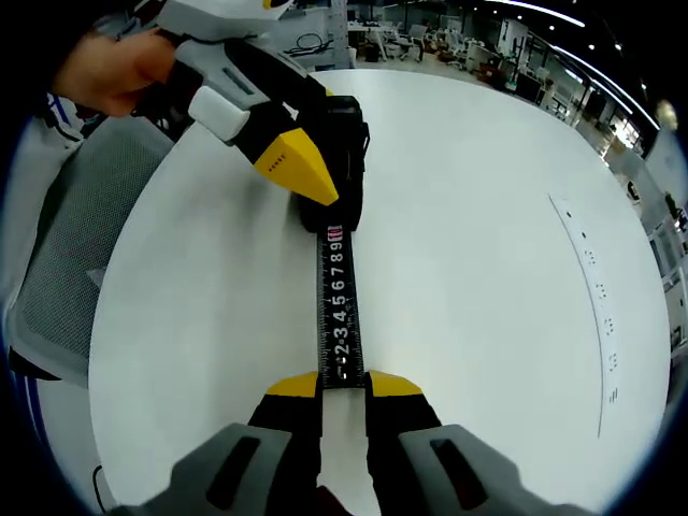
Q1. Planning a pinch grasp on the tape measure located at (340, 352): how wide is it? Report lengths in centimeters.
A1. 2.2

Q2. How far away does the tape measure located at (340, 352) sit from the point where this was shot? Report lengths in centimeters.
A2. 11.7

